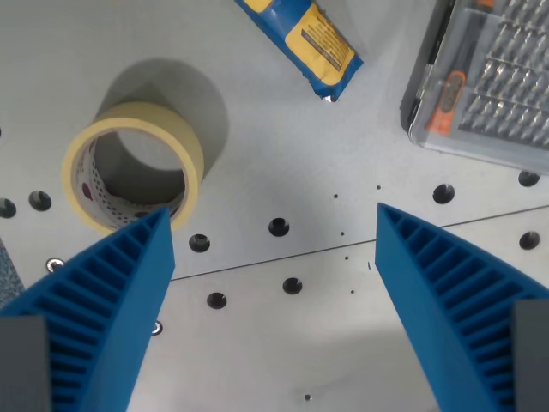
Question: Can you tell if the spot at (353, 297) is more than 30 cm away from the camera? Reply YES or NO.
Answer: YES

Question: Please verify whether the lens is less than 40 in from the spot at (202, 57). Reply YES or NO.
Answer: YES

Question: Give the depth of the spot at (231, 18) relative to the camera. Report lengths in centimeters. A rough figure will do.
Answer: about 37 cm

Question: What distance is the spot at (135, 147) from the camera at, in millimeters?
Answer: about 411 mm

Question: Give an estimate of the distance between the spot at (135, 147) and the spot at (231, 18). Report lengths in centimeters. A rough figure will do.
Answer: about 12 cm

